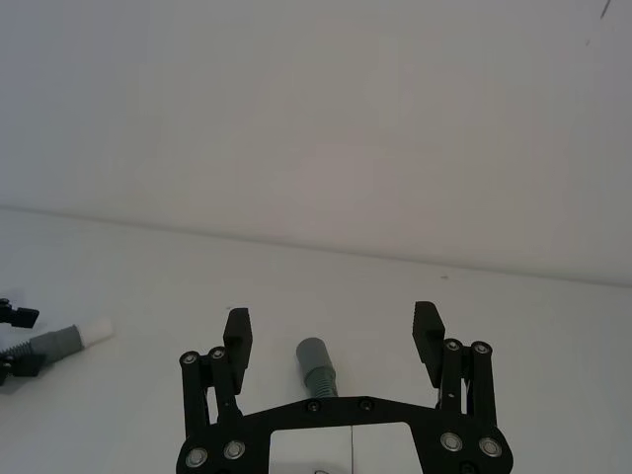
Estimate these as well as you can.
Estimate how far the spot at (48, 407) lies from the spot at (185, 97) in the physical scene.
Roughly 38.6 centimetres.
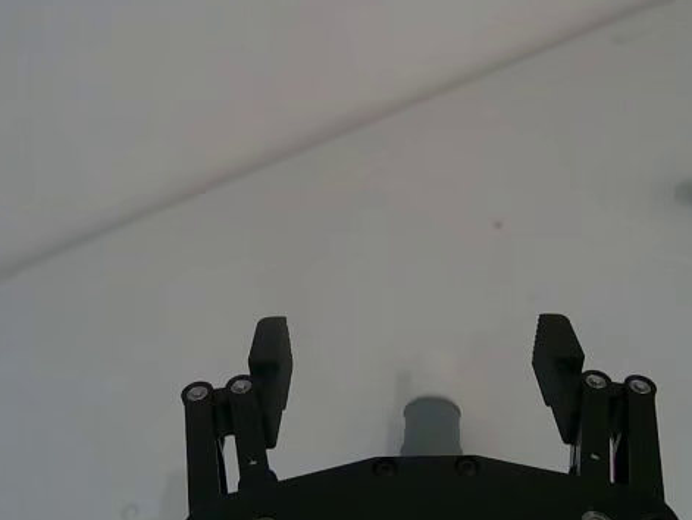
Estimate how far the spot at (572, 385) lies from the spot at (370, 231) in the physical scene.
Roughly 29.1 centimetres.
